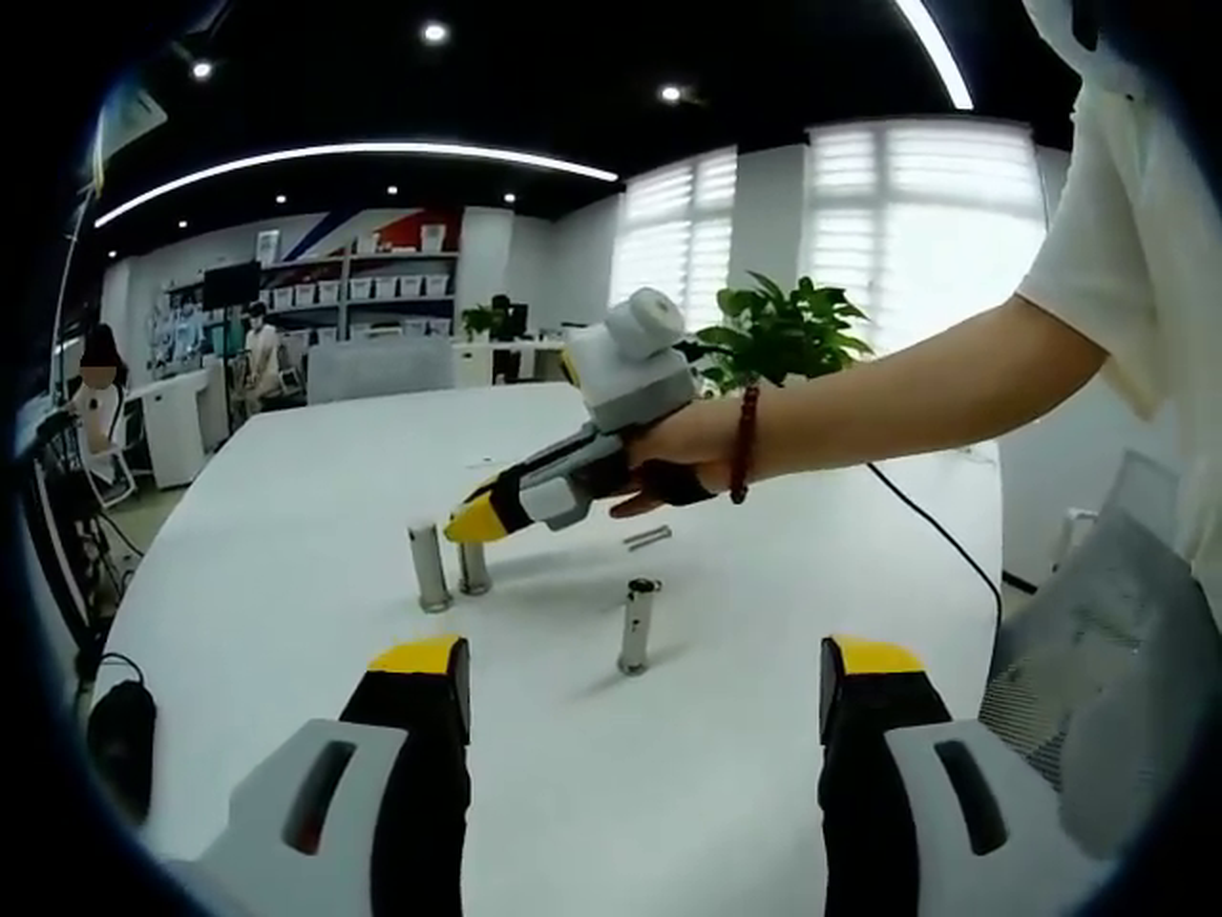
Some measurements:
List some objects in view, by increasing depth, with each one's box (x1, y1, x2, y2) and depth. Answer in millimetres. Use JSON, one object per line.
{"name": "silver metal cylinder", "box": [617, 579, 661, 676], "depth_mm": 212}
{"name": "silver metal cylinder", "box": [409, 522, 453, 613], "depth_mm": 240}
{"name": "silver metal cylinder", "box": [458, 543, 493, 596], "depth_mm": 265}
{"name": "green potted plant", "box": [684, 273, 873, 395], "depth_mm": 807}
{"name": "gray mesh chair", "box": [307, 336, 454, 405], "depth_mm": 864}
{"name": "white window blind", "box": [611, 149, 737, 331], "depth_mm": 3430}
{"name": "white storage bin", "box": [349, 279, 372, 300], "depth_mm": 3659}
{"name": "white storage bin", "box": [420, 224, 447, 254], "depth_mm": 4039}
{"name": "white storage bin", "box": [399, 275, 424, 298], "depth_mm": 4059}

